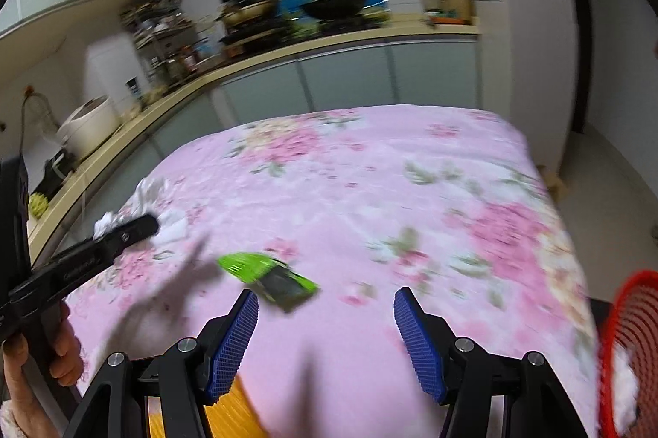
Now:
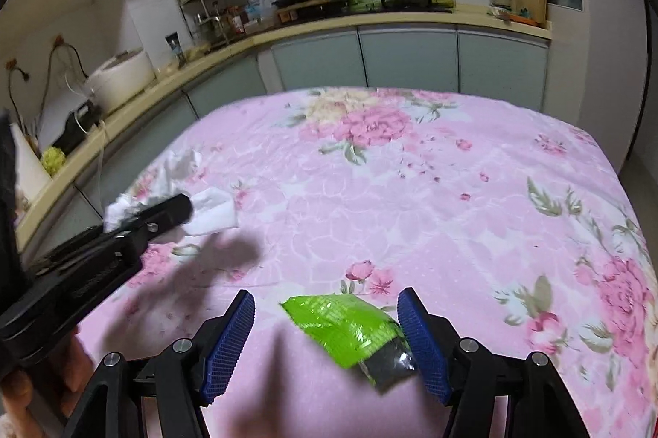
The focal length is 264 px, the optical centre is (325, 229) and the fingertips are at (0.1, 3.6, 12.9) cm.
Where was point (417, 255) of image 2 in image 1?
[312, 228]
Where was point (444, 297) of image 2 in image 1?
[329, 252]
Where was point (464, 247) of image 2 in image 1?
[346, 218]
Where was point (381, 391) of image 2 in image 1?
[286, 311]
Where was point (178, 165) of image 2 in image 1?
[149, 189]
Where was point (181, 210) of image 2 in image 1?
[148, 226]
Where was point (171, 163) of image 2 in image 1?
[143, 189]
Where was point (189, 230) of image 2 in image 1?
[155, 241]
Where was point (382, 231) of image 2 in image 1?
[290, 218]
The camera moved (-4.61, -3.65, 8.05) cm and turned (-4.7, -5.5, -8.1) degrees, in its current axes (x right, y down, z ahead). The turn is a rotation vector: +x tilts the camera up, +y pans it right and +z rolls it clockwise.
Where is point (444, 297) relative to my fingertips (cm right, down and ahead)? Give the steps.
Match in image 1: (329, 252)
Lens distortion: too large to triangulate
Depth by eye ≈ 13.6 cm
Right of the camera ≈ 6.8 cm
Down from the camera ≈ 3.9 cm
From the fingertips = (right, down, depth) − fingertips = (6.8, 3.9, 13.6) − (0.1, 3.6, 12.9) = (6.7, 0.3, 0.7) cm
Between the fingers? no
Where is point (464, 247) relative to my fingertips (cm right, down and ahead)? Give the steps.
Match in image 1: (346, 218)
Lens distortion: too large to triangulate
Depth by eye ≈ 15.3 cm
Right of the camera ≈ 9.0 cm
Down from the camera ≈ 1.2 cm
From the fingertips = (right, down, depth) − fingertips = (9.0, 1.2, 15.3) − (0.1, 3.6, 12.9) = (8.9, -2.4, 2.4) cm
Between the fingers? no
